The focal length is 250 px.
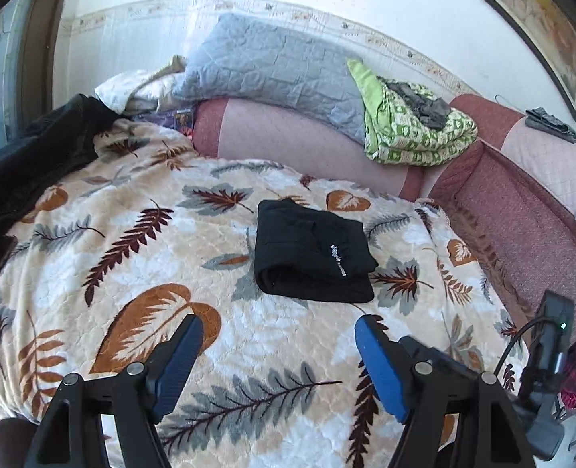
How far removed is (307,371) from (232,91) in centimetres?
69.7

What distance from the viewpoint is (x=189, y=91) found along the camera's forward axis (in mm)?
584

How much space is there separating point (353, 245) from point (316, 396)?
240mm

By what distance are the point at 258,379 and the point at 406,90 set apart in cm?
91.7

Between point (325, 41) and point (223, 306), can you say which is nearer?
point (223, 306)

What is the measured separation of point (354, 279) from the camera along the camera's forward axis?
35.3 centimetres

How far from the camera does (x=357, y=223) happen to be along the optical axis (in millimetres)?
427

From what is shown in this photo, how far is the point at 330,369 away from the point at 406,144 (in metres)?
0.61

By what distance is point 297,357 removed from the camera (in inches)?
9.92

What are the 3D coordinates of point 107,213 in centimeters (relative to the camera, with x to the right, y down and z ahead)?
(-29.4, -4.0, 32.4)

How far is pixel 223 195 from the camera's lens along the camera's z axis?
0.49m

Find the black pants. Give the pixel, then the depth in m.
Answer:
[311,250], 0.339 m

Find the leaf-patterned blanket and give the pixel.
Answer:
(120, 263)

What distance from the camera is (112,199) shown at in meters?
0.34

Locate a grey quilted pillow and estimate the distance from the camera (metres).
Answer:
(273,70), 0.579 metres

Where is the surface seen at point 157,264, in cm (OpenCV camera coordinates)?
(-17.7, 3.9, 30.1)

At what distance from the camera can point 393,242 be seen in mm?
514

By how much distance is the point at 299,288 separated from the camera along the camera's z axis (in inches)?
12.90

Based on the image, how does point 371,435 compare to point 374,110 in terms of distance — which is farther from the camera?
point 374,110

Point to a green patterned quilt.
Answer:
[413, 122]

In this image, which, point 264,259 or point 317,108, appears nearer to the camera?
point 264,259
